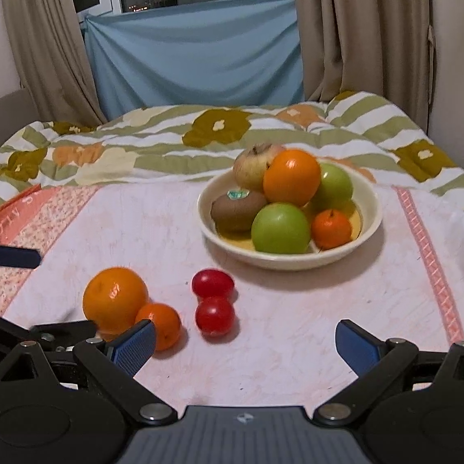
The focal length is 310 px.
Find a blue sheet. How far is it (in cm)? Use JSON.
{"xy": [195, 53], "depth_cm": 130.1}
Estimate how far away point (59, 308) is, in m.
0.27
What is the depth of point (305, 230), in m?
0.26
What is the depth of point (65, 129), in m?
1.28
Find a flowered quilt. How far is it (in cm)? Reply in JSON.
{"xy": [198, 135], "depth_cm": 99.6}
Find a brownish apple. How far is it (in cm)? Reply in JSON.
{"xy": [254, 163], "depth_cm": 31.9}
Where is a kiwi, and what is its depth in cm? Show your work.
Position in the image: (237, 212)
Edges: (238, 189), (238, 232)
Size in the image = 232 − 189 = 43 px
Physical size ≈ 4.3 cm
Depth = focal length × physical size ÷ size in the image = 310 × 4.3 ÷ 43 = 31.0 cm
